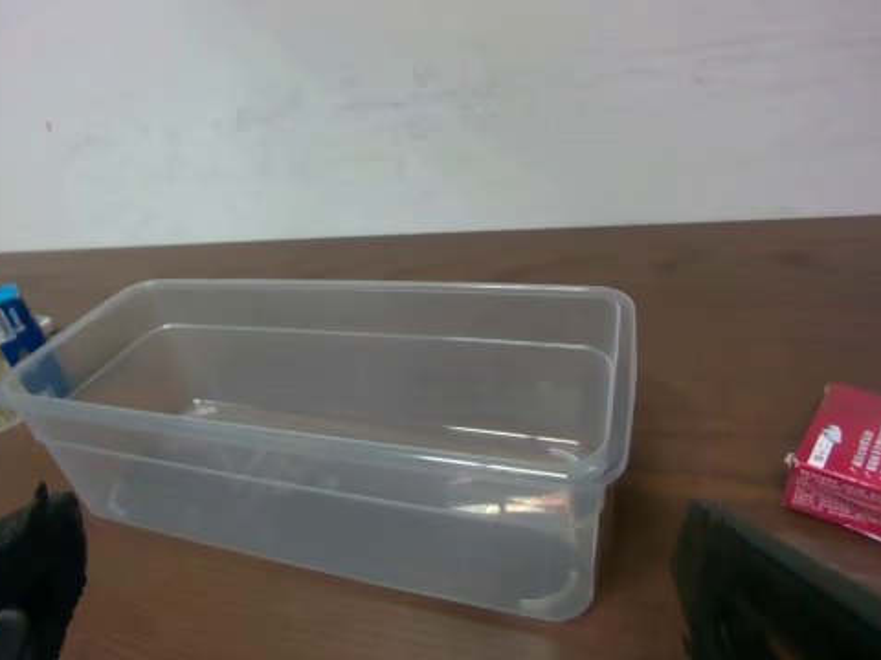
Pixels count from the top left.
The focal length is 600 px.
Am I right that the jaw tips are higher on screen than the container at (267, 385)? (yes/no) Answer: no
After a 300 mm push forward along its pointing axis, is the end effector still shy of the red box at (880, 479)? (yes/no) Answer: no
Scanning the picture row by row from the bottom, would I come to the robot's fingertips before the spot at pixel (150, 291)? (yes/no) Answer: yes
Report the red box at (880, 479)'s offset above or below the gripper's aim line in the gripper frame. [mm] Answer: down by 89
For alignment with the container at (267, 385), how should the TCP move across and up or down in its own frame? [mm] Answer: left by 77; down by 132
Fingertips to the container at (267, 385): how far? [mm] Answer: 317
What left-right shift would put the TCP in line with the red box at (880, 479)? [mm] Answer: right by 209
